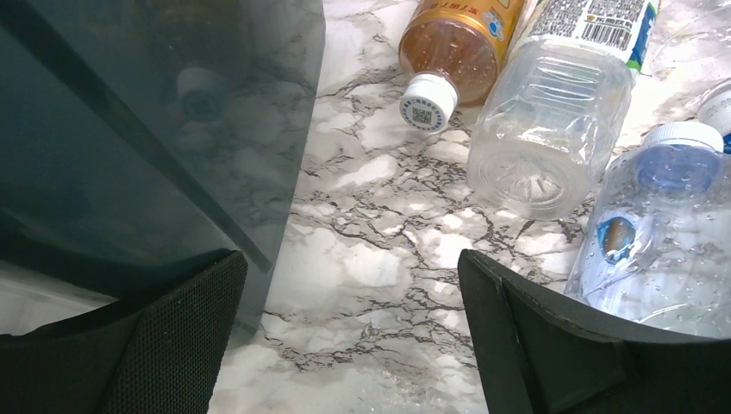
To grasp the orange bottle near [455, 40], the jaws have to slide right.
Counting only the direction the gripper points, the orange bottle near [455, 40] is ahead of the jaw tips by 125 millimetres.
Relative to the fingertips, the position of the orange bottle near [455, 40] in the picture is higher.
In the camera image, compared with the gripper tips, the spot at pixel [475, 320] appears lower.
